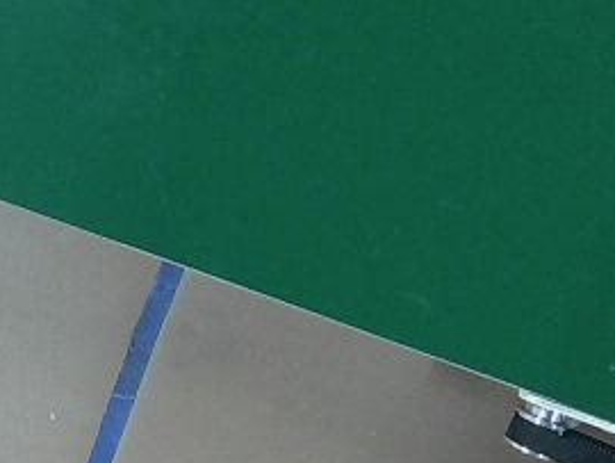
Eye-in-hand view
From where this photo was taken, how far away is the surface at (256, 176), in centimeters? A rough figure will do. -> approx. 37 cm
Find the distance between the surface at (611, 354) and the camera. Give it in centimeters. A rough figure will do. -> approx. 38 cm
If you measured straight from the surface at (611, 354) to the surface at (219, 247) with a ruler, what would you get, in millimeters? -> approx. 142 mm
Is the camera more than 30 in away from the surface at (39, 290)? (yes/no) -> no
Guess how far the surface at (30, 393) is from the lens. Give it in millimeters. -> approx. 445 mm
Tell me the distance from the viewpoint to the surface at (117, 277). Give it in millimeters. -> approx. 441 mm
